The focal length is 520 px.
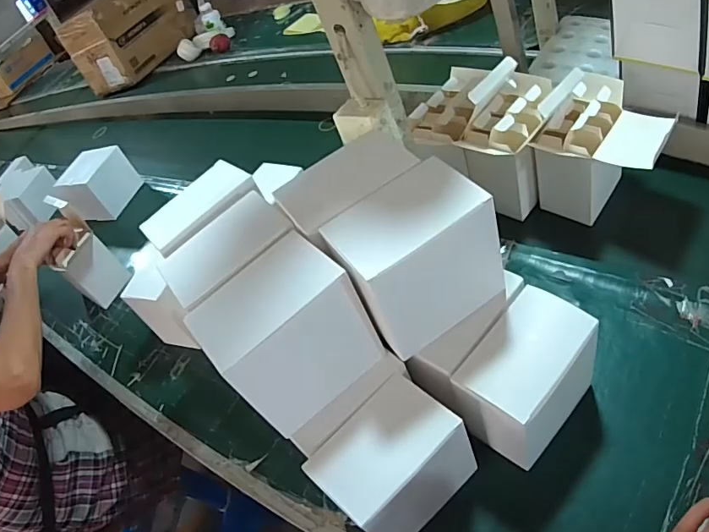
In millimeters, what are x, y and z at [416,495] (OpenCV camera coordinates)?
(53, 194, 409)

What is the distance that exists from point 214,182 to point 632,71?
578 mm

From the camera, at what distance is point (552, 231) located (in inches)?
25.60

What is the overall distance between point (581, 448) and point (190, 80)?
5.715 feet

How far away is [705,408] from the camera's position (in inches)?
16.67

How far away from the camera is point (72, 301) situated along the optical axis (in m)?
0.89

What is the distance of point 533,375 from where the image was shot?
0.40 m

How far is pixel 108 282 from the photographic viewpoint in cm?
87.9

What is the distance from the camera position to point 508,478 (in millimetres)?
456

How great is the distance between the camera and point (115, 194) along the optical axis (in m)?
1.07

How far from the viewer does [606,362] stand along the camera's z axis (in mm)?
500

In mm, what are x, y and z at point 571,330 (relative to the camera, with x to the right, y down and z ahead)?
(184, 52, 411)

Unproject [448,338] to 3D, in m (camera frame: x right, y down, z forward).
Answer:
(0.083, 0.064, 0.449)

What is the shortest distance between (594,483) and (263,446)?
368 mm

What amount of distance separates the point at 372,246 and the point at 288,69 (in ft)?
3.49

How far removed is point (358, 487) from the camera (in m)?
0.38
